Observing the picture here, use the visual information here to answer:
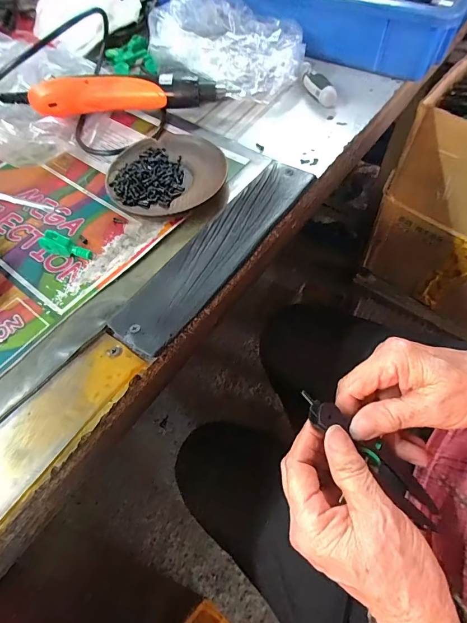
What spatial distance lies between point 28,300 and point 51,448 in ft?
0.423

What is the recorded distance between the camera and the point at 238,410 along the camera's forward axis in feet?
2.994

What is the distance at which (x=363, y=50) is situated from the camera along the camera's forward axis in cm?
42.9

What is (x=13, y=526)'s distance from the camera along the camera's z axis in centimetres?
21.3

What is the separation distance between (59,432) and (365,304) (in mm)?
667

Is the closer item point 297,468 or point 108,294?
point 297,468

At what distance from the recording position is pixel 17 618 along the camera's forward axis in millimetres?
618

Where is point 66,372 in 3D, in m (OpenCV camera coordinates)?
(-0.119, 0.043, 0.252)

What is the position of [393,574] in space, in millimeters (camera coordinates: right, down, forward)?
(84, 138, 186)

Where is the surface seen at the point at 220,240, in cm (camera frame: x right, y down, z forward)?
(-1.1, -6.0, 30.1)

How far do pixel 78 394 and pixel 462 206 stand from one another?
1.880 ft

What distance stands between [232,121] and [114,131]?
13.8 centimetres

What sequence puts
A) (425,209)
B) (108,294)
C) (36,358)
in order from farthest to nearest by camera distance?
1. (425,209)
2. (108,294)
3. (36,358)

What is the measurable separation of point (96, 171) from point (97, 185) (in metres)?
0.025

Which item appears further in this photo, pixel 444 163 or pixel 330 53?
pixel 444 163

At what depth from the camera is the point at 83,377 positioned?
25.1cm

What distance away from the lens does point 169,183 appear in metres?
0.342

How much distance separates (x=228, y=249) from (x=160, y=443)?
690 mm

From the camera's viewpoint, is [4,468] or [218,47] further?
[218,47]

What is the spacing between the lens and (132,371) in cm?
25.0

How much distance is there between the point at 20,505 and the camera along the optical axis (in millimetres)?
212

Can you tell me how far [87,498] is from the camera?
0.771 meters

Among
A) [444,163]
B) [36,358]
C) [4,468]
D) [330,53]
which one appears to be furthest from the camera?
[444,163]
